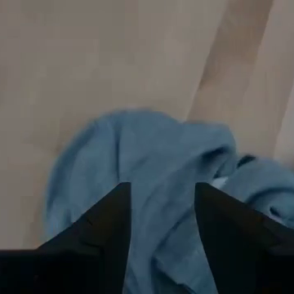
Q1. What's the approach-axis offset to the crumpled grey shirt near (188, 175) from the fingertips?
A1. 2.8 inches

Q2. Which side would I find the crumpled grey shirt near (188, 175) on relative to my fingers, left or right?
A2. right

